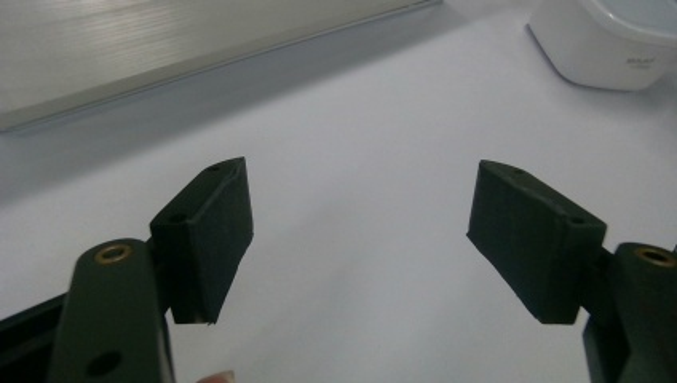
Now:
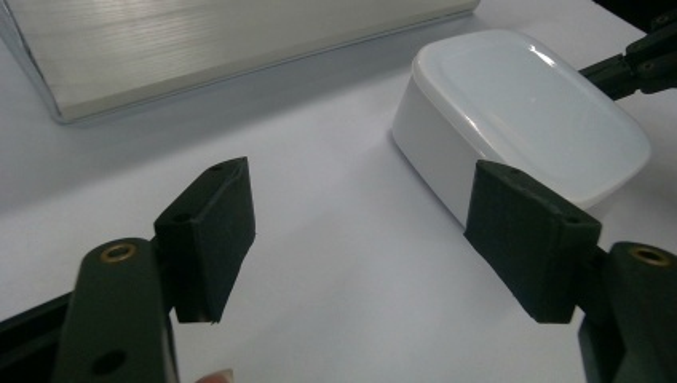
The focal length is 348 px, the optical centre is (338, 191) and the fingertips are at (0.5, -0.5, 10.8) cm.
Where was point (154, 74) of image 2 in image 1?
[101, 75]
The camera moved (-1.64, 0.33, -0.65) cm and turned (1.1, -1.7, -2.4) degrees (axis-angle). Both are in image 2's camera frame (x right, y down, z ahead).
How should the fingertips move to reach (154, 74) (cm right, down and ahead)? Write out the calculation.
Match in image 1: (101, 75)
Lens distortion: small
Without the rotation = (101, 75) rotated by (-1.1, 1.7, 2.4) degrees = (122, 75)
Parallax in x = 122 - 154 = -32 px
Pixels from centre = 122 - 338 = -216 px
Depth = (focal length * move right - pixels from centre * move ahead) / parallax = (348 * (-1.64) - (-216) * (-0.65)) / (-32) = (-570.72 - 140.4) / (-32) = -711.12 / (-32) = 22.2 cm
Right of the camera: about -11.9 cm
Down from the camera: about -7.6 cm
Offset = (right, down, depth) - fingertips = (-11.9, -7.6, 22.2) - (0.5, -0.5, 10.8) = (-12.4, -7.1, 11.4) cm
Between the fingers? no
